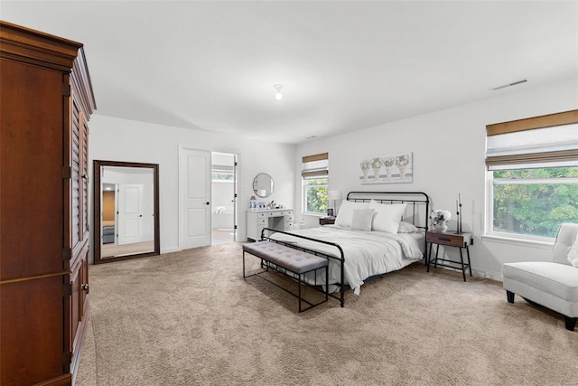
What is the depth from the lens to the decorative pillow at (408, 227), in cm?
402.7
